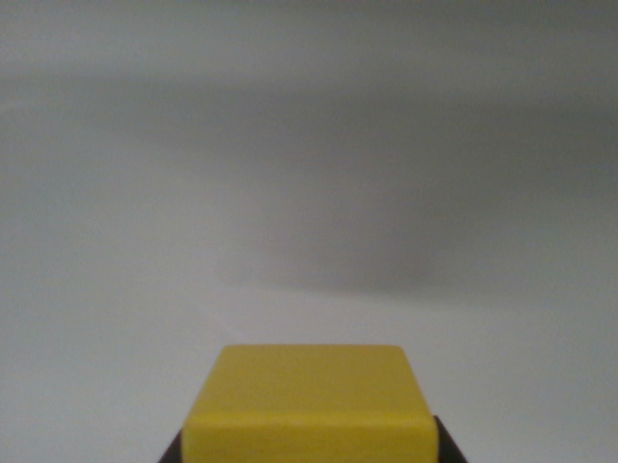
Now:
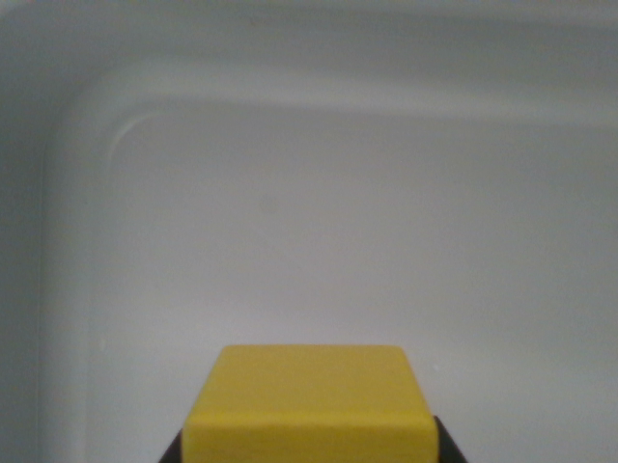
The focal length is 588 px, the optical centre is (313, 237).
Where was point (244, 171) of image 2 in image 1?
[184, 211]
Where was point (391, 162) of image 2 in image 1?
[461, 196]
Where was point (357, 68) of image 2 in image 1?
[399, 16]
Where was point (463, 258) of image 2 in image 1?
[592, 375]
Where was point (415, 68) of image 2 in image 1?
[512, 14]
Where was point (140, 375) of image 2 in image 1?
out of view
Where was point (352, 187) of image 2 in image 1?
[387, 242]
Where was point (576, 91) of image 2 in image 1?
out of view
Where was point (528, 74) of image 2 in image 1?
out of view
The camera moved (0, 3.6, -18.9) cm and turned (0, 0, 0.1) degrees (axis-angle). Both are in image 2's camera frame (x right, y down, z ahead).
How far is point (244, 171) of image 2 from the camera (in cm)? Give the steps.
In image 1: (184, 211)
Lens distortion: small
With the camera's turn undone = (184, 211) rotated by (0, 0, -0.1) degrees = (184, 211)
Parallax in x = 184 - 244 = -60 px
Pixels from centre = 184 - 313 = -129 px
Depth = (focal length × move right - pixels from centre × move ahead) / parallax = (588 × 0 - (-129) × (-18.9)) / (-60) = (0 - 2438.1) / (-60) = -2438.1 / (-60) = 40.6 cm
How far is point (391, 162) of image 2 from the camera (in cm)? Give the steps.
In image 1: (461, 196)
Lens distortion: small
With the camera's turn undone = (461, 196) rotated by (0, 0, -0.1) degrees = (461, 196)
Parallax in x = 461 - 391 = 70 px
Pixels from centre = 461 - 313 = 148 px
Depth = (focal length × move right - pixels from centre × move ahead) / parallax = (588 × 0 - 148 × (-18.9)) / 70 = (0 - (-2797.2)) / 70 = 2797.2 / 70 = 40.0 cm
